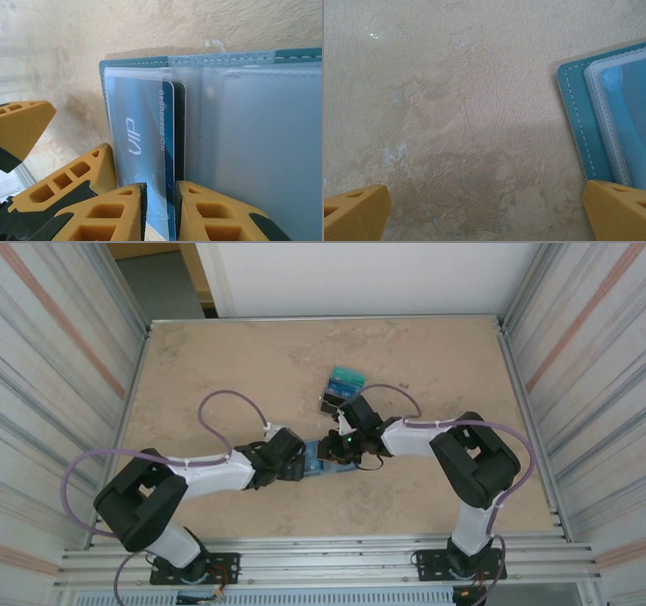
The lateral and vertical move bringing the gripper in line with the blue credit card at (x=135, y=135) is 0.013m to the left and 0.018m up.
Aligning the TCP with the card holder at (x=241, y=125) requires a shift to the right.
Only counting the approach direction, the blue credit card at (x=135, y=135) is forward of the fingertip plane by 0.020m.
